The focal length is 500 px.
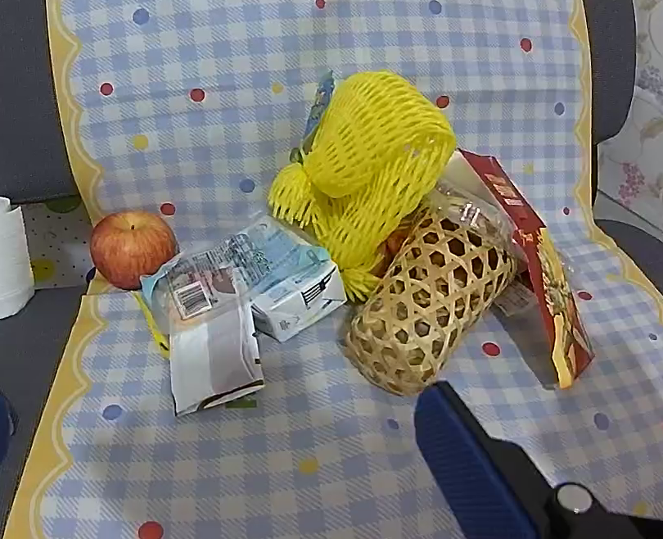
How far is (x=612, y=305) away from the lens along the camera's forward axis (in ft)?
1.463

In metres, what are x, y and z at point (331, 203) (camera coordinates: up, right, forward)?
(0.053, 0.001, 0.409)

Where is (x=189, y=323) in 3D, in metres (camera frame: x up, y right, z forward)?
(-0.042, -0.106, 0.368)

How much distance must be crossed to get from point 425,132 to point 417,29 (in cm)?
19.7

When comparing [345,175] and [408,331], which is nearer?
[408,331]

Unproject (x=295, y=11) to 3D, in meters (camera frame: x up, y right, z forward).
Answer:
(0.225, -0.022, 0.403)

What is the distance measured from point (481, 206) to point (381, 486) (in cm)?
20.7

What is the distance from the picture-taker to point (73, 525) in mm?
252

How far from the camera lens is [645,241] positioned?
0.534 metres

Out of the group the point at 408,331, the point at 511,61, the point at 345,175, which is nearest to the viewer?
the point at 408,331

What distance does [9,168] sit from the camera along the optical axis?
0.402m

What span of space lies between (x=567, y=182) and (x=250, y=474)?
487mm

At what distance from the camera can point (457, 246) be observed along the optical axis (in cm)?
35.1

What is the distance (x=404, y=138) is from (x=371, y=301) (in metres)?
0.110

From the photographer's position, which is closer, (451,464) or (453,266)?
(451,464)

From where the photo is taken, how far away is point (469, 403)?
338 mm

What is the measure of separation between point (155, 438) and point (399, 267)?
0.204m

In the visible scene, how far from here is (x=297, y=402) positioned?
0.341 m

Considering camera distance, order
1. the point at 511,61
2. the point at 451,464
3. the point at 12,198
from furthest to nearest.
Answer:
the point at 511,61, the point at 12,198, the point at 451,464

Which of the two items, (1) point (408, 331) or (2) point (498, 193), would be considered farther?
(2) point (498, 193)

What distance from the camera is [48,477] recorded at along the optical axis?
0.909 ft

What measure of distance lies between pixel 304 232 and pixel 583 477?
28.9cm

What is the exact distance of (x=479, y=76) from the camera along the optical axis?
1.602 feet
